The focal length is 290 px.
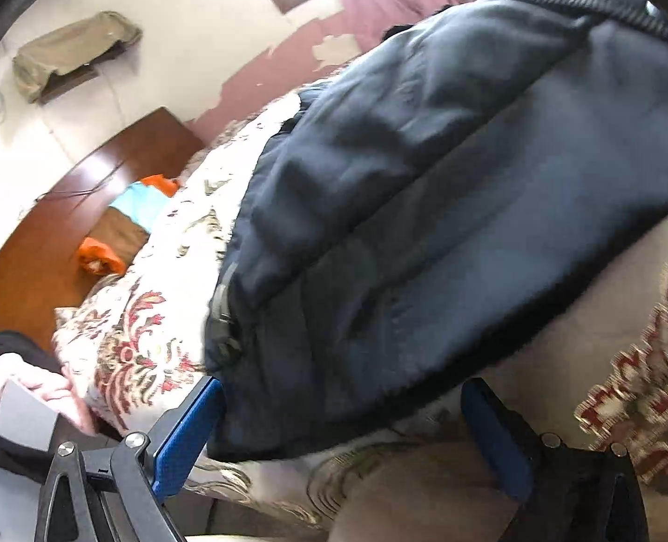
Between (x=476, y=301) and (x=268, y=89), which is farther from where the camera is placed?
(x=268, y=89)

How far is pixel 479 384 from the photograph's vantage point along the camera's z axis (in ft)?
0.301

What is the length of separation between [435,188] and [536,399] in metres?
0.097

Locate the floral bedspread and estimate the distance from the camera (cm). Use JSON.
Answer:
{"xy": [137, 346], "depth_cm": 21.9}

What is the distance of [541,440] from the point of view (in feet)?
0.183

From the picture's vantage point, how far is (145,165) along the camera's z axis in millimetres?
1118

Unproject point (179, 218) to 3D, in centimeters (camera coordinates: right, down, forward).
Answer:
(-20.2, -7.3, 33.6)

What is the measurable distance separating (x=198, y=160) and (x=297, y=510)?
1.540 metres

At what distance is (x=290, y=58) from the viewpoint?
1144mm

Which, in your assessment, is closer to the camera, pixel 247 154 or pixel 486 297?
pixel 486 297

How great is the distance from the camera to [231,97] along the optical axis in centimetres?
132.8

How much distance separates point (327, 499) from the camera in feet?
0.384

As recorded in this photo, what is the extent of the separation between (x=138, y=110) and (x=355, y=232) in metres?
1.806

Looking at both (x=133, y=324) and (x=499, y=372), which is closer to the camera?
(x=499, y=372)

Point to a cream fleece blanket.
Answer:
(416,509)

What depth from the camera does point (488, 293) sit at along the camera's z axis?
6.2 cm

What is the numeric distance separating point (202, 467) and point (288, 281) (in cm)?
14.8

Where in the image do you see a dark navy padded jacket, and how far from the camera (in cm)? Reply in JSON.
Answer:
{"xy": [440, 207], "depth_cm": 7.5}

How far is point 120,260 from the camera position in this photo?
75.2cm

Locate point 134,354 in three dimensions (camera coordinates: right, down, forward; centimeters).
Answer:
(-18.7, 7.3, 21.2)
